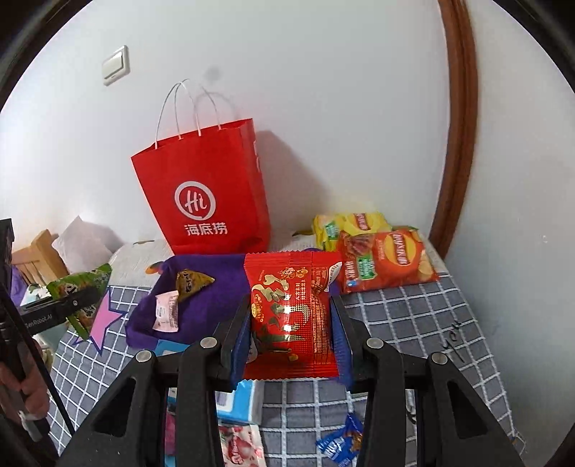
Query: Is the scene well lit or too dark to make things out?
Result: It is well lit, and things are easy to make out.
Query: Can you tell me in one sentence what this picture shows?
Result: A black two-fingered gripper holds a shiny red packet above a patterned cloth, with a red shopping bag, a purple item and other colourful packets around it against a white wall.
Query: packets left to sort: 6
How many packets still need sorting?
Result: 6 packets
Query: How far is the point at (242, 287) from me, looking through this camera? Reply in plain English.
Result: Close to 40.0 centimeters.
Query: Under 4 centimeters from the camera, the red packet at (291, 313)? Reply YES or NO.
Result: NO.
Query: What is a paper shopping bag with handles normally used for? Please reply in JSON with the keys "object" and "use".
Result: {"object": "paper shopping bag", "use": "carrying purchases home from a store"}
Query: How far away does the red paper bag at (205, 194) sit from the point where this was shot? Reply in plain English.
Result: The depth is 36.3 centimeters.
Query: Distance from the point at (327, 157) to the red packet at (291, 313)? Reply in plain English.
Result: Best guess: 42.0 centimeters.
